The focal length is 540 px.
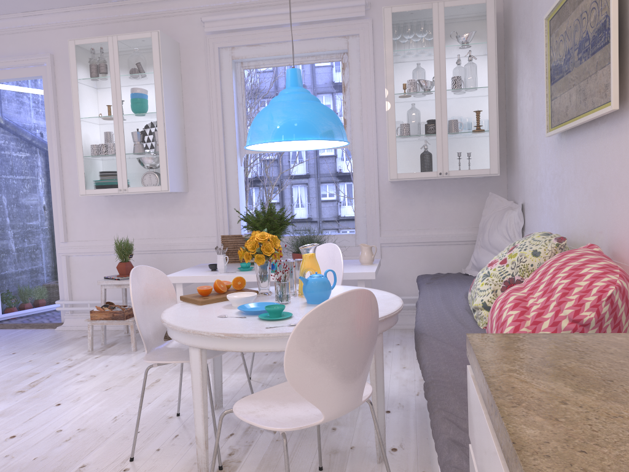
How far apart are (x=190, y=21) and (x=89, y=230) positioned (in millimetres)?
2113

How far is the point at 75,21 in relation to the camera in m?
4.93

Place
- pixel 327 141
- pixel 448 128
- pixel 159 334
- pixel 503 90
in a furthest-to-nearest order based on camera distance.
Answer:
pixel 503 90 → pixel 448 128 → pixel 327 141 → pixel 159 334

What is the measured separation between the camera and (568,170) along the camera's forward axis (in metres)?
2.75

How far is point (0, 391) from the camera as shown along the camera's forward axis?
3444 mm

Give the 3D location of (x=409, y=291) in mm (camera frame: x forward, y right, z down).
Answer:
(4626, 806, 472)

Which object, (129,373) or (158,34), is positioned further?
(158,34)

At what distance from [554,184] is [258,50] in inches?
111

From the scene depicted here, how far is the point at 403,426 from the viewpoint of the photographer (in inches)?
105

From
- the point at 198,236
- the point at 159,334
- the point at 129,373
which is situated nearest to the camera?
the point at 159,334

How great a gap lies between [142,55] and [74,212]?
1.64 meters

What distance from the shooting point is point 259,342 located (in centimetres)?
208

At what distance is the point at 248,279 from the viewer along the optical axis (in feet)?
12.5

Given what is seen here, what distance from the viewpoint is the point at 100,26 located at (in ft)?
16.1

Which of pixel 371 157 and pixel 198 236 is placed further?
pixel 198 236

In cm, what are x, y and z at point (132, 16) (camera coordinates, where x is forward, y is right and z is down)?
(484, -162, -195)

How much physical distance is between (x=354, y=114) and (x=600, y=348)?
3877 millimetres

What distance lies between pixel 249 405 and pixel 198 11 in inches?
155

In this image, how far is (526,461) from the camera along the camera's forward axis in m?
0.57

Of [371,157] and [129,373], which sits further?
[371,157]

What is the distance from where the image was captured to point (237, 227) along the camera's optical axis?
4877mm

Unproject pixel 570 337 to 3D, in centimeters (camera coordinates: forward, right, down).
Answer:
(103, 49, 19)

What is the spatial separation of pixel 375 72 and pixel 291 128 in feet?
7.02
